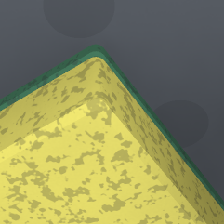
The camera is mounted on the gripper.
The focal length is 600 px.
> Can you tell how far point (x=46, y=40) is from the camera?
Roughly 17.5 centimeters.
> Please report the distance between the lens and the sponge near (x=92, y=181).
Roughly 16.8 centimeters.
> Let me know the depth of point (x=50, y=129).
Roughly 15.8 centimeters.
